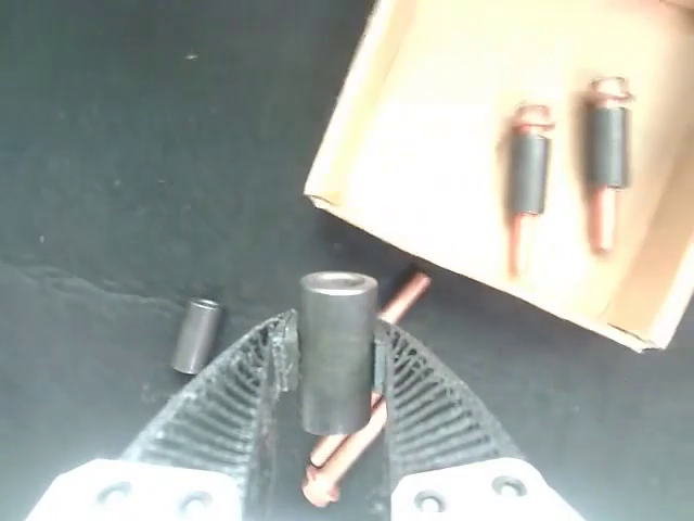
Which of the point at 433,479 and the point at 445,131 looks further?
the point at 445,131

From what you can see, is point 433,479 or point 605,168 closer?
point 433,479

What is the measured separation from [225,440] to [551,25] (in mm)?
237

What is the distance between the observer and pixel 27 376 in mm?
295

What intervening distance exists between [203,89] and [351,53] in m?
0.086

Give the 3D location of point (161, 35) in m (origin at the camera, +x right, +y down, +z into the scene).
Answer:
(-0.104, -0.125, 0.282)

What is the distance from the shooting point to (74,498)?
73mm

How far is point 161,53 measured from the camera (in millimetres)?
282

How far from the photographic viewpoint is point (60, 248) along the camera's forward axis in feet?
0.957

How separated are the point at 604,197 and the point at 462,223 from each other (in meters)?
0.065

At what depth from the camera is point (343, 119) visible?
20.7 centimetres

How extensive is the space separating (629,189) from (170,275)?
242mm

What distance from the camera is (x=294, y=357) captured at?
125 millimetres

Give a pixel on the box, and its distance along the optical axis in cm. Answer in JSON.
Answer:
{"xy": [358, 103], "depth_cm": 21.7}

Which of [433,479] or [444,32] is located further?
[444,32]

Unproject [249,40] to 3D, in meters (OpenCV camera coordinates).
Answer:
(-0.052, -0.119, 0.275)

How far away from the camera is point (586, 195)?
0.772 ft

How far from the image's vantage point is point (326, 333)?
121 mm
